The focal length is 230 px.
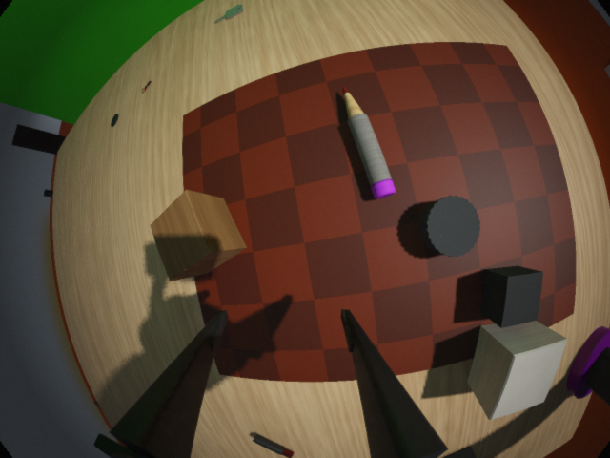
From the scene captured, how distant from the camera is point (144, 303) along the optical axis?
0.232m

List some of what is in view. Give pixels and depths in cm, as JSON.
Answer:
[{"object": "plug", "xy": [273, 446], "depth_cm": 17.6}, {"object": "key", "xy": [232, 12], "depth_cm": 20.9}, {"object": "marker", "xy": [369, 149], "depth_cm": 14.9}, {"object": "block", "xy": [511, 295], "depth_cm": 10.3}, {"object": "cube", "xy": [195, 235], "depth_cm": 14.5}, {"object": "coin", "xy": [114, 119], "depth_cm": 26.8}]

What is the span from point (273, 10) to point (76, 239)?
52.6 centimetres

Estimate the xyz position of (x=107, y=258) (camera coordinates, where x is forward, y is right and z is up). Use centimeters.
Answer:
(26.0, -30.2, -4.4)

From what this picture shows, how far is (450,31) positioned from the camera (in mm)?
142

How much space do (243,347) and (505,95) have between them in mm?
341

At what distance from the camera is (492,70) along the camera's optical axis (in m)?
0.131

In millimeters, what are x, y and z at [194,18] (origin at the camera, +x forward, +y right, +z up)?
(234, -180, 344)

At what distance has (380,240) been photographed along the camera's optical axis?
0.531 ft

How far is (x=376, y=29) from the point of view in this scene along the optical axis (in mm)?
163

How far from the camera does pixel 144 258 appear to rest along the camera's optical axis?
23.1cm

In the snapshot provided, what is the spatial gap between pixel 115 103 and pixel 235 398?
0.501m

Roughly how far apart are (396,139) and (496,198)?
9.5cm

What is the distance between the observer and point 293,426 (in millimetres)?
179

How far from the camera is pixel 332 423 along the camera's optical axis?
0.553 ft

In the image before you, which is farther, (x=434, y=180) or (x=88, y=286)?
(x=88, y=286)

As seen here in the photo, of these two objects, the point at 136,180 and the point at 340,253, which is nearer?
the point at 340,253

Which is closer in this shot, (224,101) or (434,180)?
(434,180)
